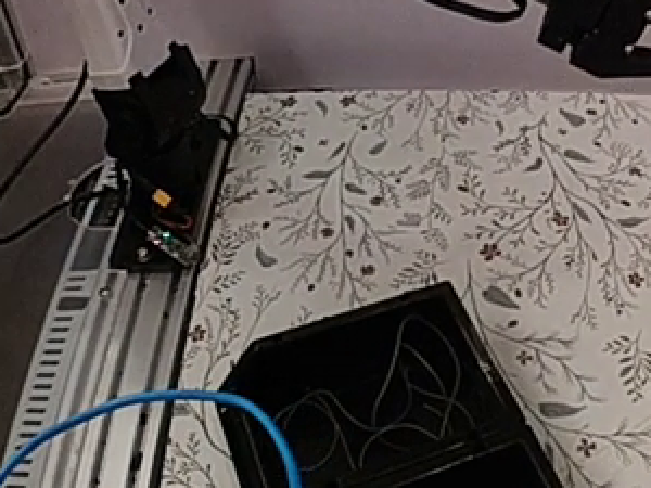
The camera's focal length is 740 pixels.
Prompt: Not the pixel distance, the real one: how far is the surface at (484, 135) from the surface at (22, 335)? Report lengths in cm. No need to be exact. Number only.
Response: 47

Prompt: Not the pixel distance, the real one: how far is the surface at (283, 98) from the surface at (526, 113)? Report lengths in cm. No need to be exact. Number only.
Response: 26

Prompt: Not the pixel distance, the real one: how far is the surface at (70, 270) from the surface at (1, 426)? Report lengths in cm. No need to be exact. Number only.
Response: 16

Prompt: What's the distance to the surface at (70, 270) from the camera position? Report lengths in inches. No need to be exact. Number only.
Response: 26

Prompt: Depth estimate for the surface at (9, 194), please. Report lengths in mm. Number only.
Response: 734

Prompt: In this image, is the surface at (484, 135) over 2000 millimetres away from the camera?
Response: No.

